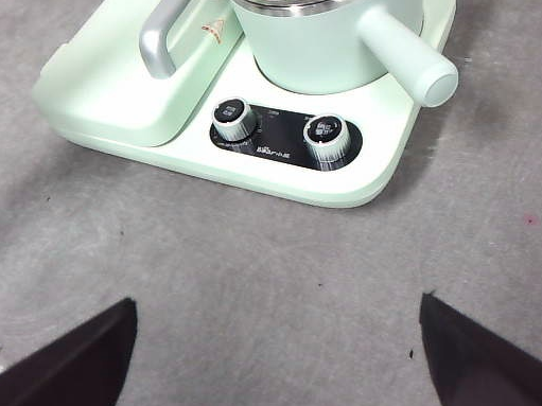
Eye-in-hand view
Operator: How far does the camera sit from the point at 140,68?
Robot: Approx. 42.9 cm
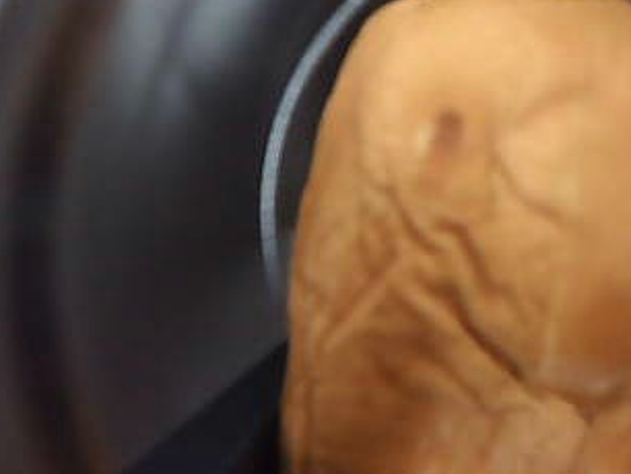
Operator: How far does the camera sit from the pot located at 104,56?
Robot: Approx. 15.1 cm
